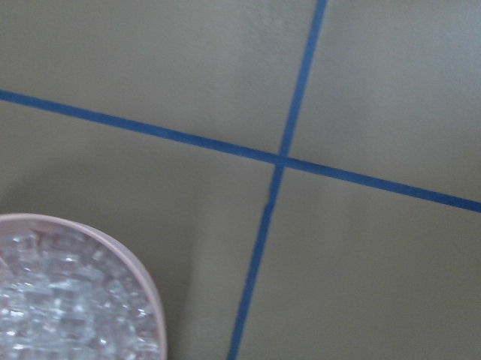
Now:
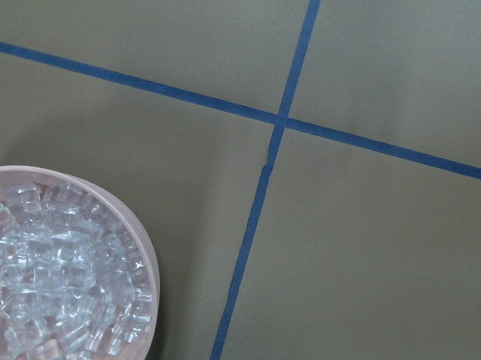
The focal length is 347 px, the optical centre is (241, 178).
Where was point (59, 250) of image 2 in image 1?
[58, 300]
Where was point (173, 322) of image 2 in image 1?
out of view
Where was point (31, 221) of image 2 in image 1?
[27, 270]
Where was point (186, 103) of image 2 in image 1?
[187, 146]
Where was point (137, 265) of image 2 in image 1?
[141, 312]
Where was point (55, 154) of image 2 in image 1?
[52, 199]
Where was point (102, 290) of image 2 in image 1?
[102, 341]
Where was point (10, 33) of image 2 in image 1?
[10, 79]
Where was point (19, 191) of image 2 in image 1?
[15, 239]
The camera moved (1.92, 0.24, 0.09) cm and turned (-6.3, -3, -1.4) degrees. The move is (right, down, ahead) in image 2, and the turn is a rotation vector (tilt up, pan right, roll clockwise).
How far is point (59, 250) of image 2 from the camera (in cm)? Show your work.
Same point in image 1: (58, 300)
Lens distortion: small
Without the rotation = (58, 300) rotated by (6.3, 3, 1.4) degrees = (83, 252)
Shift in x = 83 - 59 = 24 px
Pixels from centre = 83 - 241 = -158 px
Depth = (focal length * move right - pixels from centre * move ahead) / shift = (347 * 1.92 - (-158) * 0.09) / 24 = (666.24 - (-14.22)) / 24 = 680.46 / 24 = 28.4 cm
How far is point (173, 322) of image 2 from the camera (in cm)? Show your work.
Same point in image 1: out of view, so can't triangulate
Depth ≈ 35.5 cm
